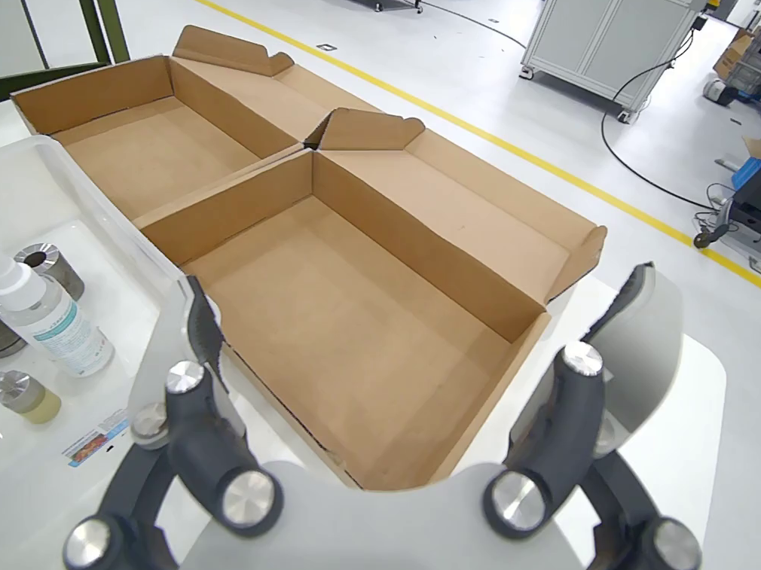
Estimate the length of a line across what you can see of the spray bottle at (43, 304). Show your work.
Real size: about 4.0 cm
Opposite edges: (17, 331), (61, 287)
Size in pixels = sqrt((61 - 17)^2 + (331 - 287)^2) = 62 px
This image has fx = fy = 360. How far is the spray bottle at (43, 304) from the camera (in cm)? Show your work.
Distance = focal length * real size / size in pixels = 360 * 4.0 / 62 = 23.2 cm
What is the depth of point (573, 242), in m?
0.52
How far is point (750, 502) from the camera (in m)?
0.89
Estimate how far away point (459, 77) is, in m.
2.57
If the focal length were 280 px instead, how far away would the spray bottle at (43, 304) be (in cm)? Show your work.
Distance = focal length * real size / size in pixels = 280 * 4.0 / 62 = 18.1 cm
